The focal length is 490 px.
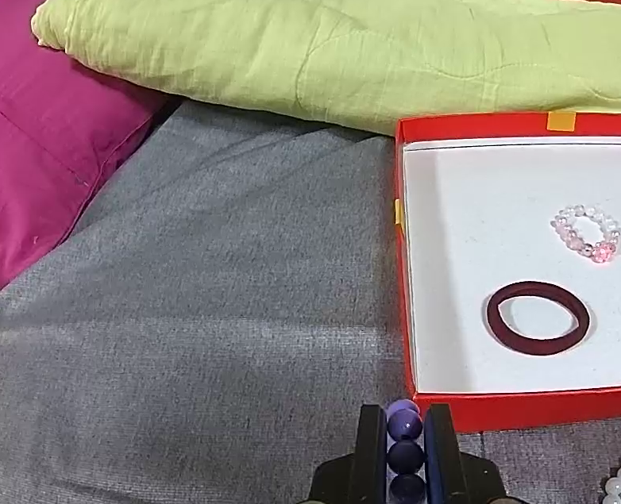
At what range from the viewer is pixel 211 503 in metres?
0.186

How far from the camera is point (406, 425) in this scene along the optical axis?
0.113 meters

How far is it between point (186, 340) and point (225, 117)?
0.268 metres

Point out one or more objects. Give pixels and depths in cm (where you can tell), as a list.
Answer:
- dark red band (538,318)
- pink bead bracelet (589,233)
- yellow-green folded blanket (399,43): 37.1 cm
- purple bead bracelet (406,487)

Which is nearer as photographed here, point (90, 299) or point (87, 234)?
point (90, 299)

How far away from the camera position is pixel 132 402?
23.7cm

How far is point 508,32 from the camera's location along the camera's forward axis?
0.384 meters

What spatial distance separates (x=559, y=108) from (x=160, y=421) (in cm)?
37.7

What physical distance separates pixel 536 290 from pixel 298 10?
0.304 m

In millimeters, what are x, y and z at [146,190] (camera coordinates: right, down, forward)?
(-147, -56, 415)

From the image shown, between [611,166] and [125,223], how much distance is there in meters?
0.383

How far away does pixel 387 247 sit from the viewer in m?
0.299

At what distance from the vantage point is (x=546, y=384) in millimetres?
197

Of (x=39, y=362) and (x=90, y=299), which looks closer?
(x=39, y=362)

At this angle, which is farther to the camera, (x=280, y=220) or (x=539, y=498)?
(x=280, y=220)

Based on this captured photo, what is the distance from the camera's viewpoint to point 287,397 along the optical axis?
0.225 meters

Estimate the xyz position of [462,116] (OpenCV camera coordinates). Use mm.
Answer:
(119, -112, 369)

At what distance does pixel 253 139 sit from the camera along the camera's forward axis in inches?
17.20
